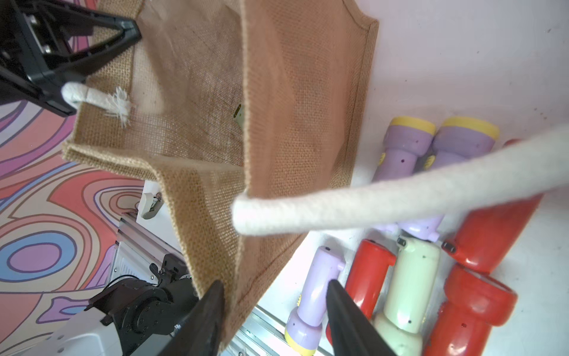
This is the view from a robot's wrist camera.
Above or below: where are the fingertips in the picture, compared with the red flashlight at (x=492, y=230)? Below
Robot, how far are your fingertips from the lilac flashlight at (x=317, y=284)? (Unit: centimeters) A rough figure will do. Around 18 cm
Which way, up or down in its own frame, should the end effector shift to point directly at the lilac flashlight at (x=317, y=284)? Down
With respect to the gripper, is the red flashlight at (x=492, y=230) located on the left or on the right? Right
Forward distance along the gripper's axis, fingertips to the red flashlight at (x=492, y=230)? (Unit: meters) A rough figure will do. Around 0.08 m
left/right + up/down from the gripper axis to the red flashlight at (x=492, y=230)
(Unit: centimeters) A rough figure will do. 20 cm right, then 4 cm down
